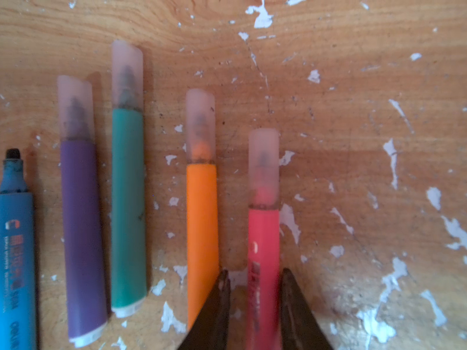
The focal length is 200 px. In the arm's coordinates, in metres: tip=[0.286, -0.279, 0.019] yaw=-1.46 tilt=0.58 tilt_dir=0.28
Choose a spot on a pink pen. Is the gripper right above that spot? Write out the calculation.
Pink pen: at (262, 336)
Spot straight below the gripper: (248, 282)
Error right in the picture ≈ 0.006 m
Error up in the picture ≈ -0.019 m
Picture right, in the arm's axes = (cos(yaw), sin(yaw)) = (cos(-1.46), sin(-1.46)) = (0.111, -0.994)
Picture up, in the arm's axes = (-sin(yaw), cos(yaw)) = (0.994, 0.111)
Move = error right × picture right + error up × picture up = 0.006 × (0.111, -0.994) + (-0.019) × (0.994, 0.111) = (-0.018, -0.008) m
New position = tip + move = (0.286, -0.279) + (-0.018, -0.008) = (0.268, -0.287) m
Distance to move = √((-0.018)² + (-0.008)²) = 0.01970 m
Lined up (within 0.02 m)? 0.01970 < 0.02, so yes
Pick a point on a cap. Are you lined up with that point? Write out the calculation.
Cap: at (73, 89)
Spot straight below the gripper: (248, 282)
Error right in the picture ≈ -0.098 m
Error up in the picture ≈ 0.094 m
Picture right, in the arm's axes = (cos(yaw), sin(yaw)) = (cos(-1.46), sin(-1.46)) = (0.111, -0.994)
Picture up, in the arm's axes = (-sin(yaw), cos(yaw)) = (0.994, 0.111)
Move = error right × picture right + error up × picture up = -0.098 × (0.111, -0.994) + 0.094 × (0.994, 0.111) = (0.083, 0.108) m
New position = tip + move = (0.286, -0.279) + (0.083, 0.108) = (0.369, -0.171) m
Distance to move = √(0.083² + 0.108²) = 0.136 m
Lined up (within 0.02 m)? 0.136 ≥ 0.02, so no
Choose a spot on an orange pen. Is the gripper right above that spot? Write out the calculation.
Orange pen: at (202, 213)
Spot straight below the gripper: (248, 282)
Error right in the picture ≈ -0.023 m
Error up in the picture ≈ 0.031 m
Picture right, in the arm's axes = (cos(yaw), sin(yaw)) = (cos(-1.46), sin(-1.46)) = (0.111, -0.994)
Picture up, in the arm's axes = (-sin(yaw), cos(yaw)) = (0.994, 0.111)
Move = error right × picture right + error up × picture up = -0.023 × (0.111, -0.994) + 0.031 × (0.994, 0.111) = (0.028, 0.026) m
New position = tip + move = (0.286, -0.279) + (0.028, 0.026) = (0.314, -0.253) m
Distance to move = √(0.028² + 0.026²) = 0.038 m
Lined up (within 0.02 m)? 0.038 ≥ 0.02, so no
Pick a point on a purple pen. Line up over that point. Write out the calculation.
Purple pen: at (87, 311)
Spot straight below the gripper: (248, 282)
Error right in the picture ≈ -0.082 m
Error up in the picture ≈ -0.016 m
Picture right, in the arm's axes = (cos(yaw), sin(yaw)) = (cos(-1.46), sin(-1.46)) = (0.111, -0.994)
Picture up, in the arm's axes = (-sin(yaw), cos(yaw)) = (0.994, 0.111)
Move = error right × picture right + error up × picture up = -0.082 × (0.111, -0.994) + (-0.016) × (0.994, 0.111) = (-0.025, 0.080) m
New position = tip + move = (0.286, -0.279) + (-0.025, 0.080) = (0.261, -0.199) m
Distance to move = √((-0.025)² + 0.080²) = 0.084 m
Lined up already (within 0.02 m)? 0.084 ≥ 0.02, so no
